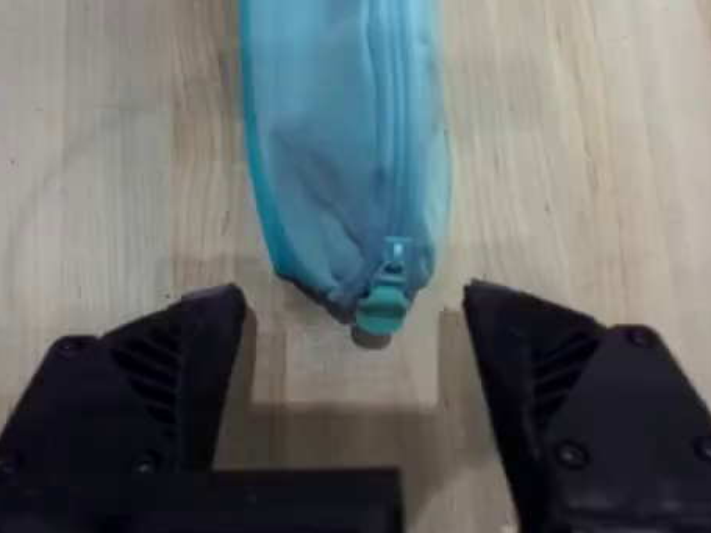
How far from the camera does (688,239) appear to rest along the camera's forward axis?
275mm

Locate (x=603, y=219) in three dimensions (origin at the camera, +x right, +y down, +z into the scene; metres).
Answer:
(0.117, -0.022, 0.271)

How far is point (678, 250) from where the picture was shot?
273mm

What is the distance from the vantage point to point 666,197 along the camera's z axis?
0.910ft

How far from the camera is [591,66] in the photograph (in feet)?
0.933

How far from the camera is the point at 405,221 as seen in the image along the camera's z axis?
172 mm

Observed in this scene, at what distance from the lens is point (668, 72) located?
0.950 ft

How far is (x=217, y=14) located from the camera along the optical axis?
263 millimetres

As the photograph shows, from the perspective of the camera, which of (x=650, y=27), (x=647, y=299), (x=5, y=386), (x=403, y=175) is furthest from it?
(x=650, y=27)

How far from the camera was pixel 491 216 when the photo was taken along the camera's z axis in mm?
264

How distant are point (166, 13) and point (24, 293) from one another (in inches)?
5.47

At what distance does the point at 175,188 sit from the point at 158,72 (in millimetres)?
55

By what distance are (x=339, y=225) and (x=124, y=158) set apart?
0.115 m

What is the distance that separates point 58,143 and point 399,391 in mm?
181

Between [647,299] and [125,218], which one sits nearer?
[125,218]

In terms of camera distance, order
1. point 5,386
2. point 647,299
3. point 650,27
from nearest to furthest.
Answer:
point 5,386, point 647,299, point 650,27

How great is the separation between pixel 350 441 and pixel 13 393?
0.136m

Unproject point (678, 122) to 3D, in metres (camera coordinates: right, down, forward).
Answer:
(0.161, -0.072, 0.285)

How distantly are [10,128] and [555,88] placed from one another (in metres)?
0.250

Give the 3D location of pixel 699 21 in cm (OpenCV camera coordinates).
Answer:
(17.9, -12.8, 29.7)

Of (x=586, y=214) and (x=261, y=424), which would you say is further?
(x=586, y=214)

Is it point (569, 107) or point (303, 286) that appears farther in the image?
point (569, 107)

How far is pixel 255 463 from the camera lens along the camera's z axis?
0.233 m
